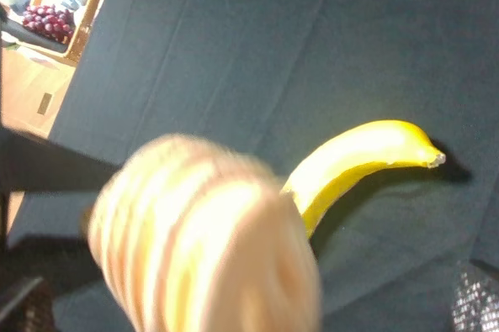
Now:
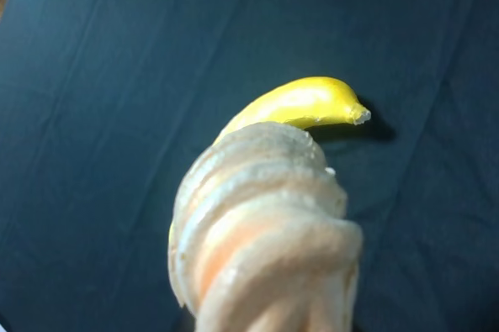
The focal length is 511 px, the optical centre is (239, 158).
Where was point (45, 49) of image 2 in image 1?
[118, 97]
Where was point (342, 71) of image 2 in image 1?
[412, 113]
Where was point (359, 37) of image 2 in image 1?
[428, 79]
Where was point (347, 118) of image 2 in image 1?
[420, 162]
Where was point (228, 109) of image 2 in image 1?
[296, 152]
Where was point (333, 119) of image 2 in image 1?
[406, 163]
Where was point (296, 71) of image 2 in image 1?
[364, 113]
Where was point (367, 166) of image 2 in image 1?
[442, 208]
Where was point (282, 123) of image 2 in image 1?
[353, 167]
